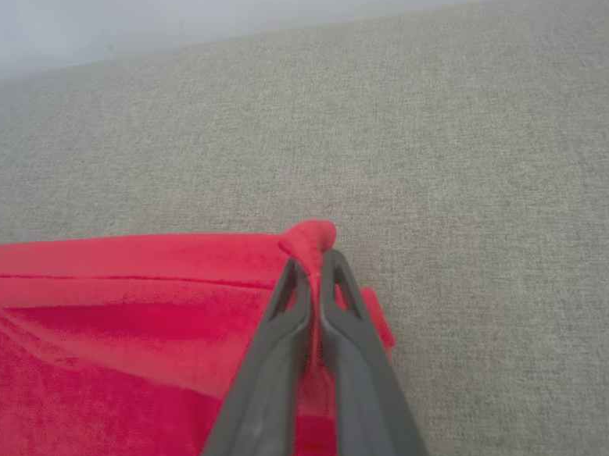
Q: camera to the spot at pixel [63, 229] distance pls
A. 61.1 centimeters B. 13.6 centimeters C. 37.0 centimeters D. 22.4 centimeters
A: D
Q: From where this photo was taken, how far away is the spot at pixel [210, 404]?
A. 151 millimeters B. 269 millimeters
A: A
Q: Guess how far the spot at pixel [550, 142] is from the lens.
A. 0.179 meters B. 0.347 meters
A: A
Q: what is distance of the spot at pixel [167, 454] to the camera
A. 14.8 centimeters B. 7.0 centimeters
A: A
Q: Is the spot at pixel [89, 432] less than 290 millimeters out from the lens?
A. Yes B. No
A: A
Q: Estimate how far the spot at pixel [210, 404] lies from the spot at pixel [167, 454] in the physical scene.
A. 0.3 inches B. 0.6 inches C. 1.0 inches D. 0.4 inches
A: C
